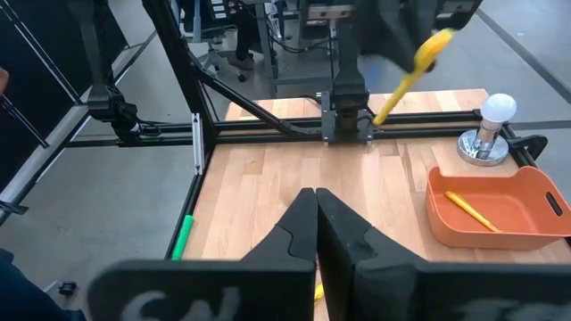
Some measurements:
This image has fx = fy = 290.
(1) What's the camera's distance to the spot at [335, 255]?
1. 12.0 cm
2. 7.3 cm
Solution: 2.
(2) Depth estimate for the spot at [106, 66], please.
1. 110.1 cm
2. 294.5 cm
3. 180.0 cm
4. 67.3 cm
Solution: 4.
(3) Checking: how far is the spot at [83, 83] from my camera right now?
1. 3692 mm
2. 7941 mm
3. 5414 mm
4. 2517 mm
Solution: 4.
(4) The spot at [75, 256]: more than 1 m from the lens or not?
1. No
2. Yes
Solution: 2.
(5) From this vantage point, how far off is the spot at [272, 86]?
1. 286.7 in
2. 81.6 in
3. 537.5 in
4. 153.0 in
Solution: 2.
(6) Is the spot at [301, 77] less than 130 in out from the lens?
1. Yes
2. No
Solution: 1.
